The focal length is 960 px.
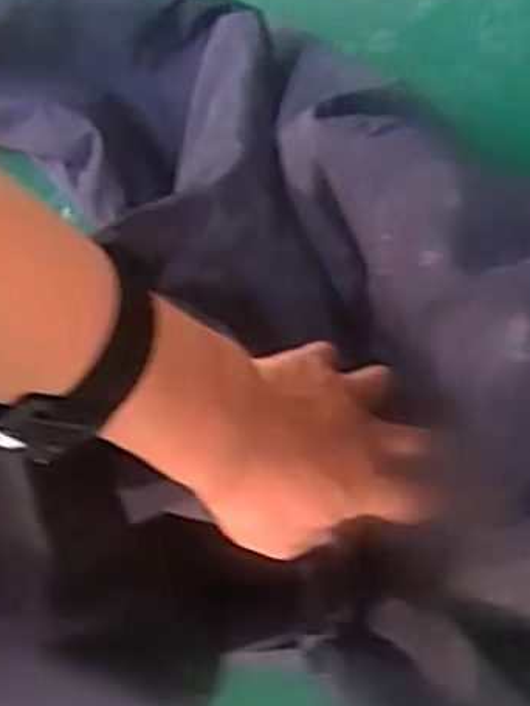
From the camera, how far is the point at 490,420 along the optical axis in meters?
0.475

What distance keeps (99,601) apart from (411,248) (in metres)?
0.220

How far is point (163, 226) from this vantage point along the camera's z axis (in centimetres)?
51.3

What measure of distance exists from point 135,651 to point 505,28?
466 millimetres

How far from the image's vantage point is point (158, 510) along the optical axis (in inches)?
18.02

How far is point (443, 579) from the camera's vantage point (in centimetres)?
41.2

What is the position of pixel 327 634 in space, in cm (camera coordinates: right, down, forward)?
(2.8, 12.8, 42.1)

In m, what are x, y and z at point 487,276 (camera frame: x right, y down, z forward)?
(0.100, -0.032, 0.446)

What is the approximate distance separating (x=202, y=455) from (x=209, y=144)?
8.64 inches

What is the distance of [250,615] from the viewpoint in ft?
1.515

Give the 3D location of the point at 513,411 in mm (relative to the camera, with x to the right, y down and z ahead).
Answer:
(120, 30, 466)

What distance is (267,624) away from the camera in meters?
0.459

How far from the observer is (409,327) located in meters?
0.494

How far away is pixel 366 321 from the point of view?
1.703ft

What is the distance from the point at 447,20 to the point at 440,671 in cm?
44.2

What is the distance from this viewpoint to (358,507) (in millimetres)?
440
